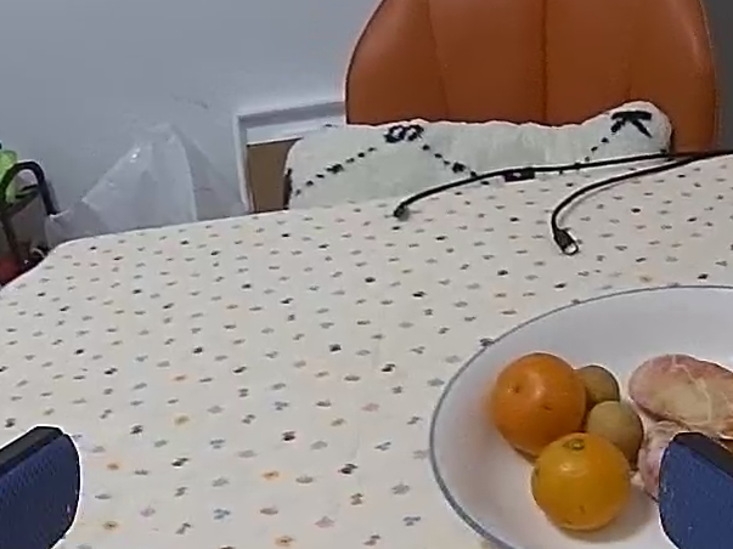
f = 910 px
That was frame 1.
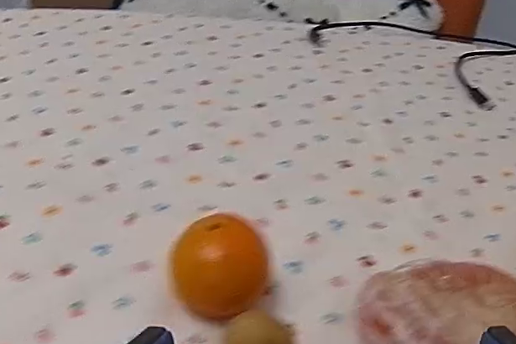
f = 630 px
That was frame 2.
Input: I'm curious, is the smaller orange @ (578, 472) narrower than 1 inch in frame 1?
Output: No.
